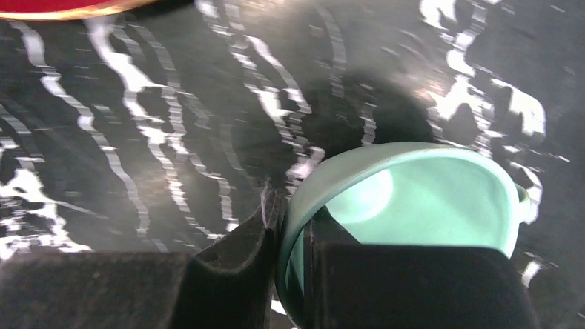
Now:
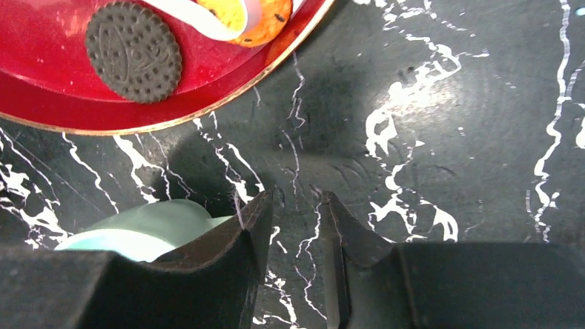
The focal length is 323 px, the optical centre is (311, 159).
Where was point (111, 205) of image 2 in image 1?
[107, 152]
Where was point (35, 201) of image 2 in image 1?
[10, 162]
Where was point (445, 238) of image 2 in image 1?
[529, 132]
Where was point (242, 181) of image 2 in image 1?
[270, 89]
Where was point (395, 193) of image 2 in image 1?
[463, 75]
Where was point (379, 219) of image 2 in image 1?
[444, 116]
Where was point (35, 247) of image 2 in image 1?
[15, 228]
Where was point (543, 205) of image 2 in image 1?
out of view
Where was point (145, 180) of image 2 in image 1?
[150, 108]
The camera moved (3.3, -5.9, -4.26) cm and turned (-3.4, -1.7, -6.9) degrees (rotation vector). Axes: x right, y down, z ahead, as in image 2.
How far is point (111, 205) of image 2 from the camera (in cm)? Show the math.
In image 1: (107, 152)
Lens distortion: small
With the camera's turn undone = (107, 152) rotated by (3.4, 1.7, 6.9) degrees = (123, 110)
Parallax in y = 110 - 205 = -95 px
Pixels from centre = 110 - 159 = -49 px
Depth = (focal length × move down - pixels from centre × move ahead) / parallax = (323 × (-5.9) - (-49) × (-4.26)) / (-95) = (-1905.7 - 208.74) / (-95) = -2114.44 / (-95) = 22.3 cm
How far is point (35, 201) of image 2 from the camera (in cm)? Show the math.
In image 1: (10, 162)
Lens distortion: small
With the camera's turn undone = (10, 162) rotated by (3.4, 1.7, 6.9) degrees = (29, 108)
Parallax in y = 108 - 201 = -93 px
Pixels from centre = 108 - 159 = -51 px
Depth = (focal length × move down - pixels from centre × move ahead) / parallax = (323 × (-5.9) - (-51) × (-4.26)) / (-93) = (-1905.7 - 217.26) / (-93) = -2122.96 / (-93) = 22.8 cm
